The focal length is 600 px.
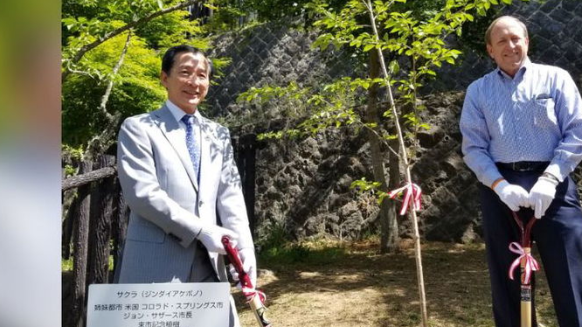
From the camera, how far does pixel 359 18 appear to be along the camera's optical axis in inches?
190

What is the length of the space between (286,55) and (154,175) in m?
8.38

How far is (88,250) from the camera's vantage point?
3.99 meters

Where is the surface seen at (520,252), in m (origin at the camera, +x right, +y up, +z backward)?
(1.03, -0.40, -2.60)

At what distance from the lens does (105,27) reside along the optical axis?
355cm

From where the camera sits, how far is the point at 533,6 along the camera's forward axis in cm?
866

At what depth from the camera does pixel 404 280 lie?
546 centimetres

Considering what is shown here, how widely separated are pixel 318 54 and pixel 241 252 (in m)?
7.46

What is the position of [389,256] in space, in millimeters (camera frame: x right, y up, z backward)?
(1084, -1022, -6448)

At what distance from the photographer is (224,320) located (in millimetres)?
1948

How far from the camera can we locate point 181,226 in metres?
2.38

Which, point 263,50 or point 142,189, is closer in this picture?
point 142,189

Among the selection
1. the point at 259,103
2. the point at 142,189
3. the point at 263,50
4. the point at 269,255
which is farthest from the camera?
the point at 263,50

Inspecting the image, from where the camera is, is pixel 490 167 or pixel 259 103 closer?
pixel 490 167

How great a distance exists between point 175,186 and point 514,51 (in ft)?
5.35

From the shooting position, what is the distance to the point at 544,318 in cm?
422

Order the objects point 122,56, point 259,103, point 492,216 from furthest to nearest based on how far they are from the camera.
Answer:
point 259,103
point 122,56
point 492,216

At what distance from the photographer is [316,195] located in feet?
25.6

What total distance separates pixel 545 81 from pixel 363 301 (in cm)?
272

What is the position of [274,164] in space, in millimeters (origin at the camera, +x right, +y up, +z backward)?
(-206, -19, -8123)

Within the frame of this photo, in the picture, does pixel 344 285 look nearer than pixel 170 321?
No

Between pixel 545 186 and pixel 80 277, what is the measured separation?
2.87 meters

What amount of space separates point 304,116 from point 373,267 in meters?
2.26
